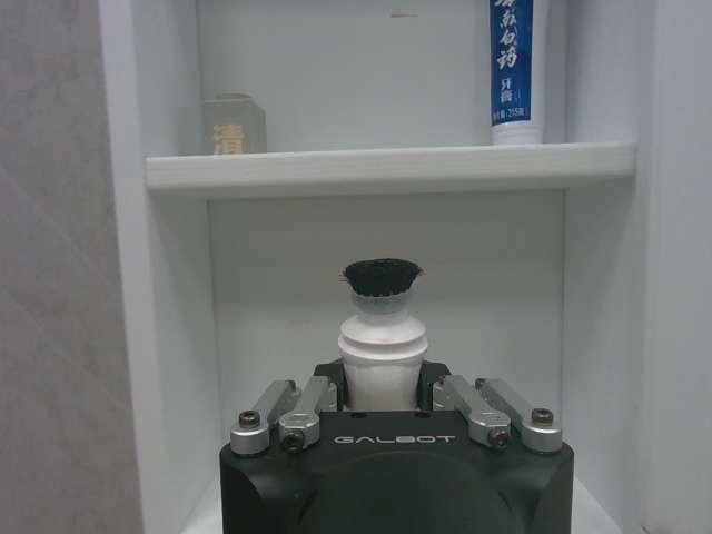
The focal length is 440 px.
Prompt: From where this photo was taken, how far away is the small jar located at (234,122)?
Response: 273 mm

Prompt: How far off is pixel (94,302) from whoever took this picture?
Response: 348 mm

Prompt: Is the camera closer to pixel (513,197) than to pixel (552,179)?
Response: no

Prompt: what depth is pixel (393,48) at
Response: 315 mm

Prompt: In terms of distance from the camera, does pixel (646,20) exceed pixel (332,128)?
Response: no

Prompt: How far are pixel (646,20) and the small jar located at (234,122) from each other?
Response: 229 mm

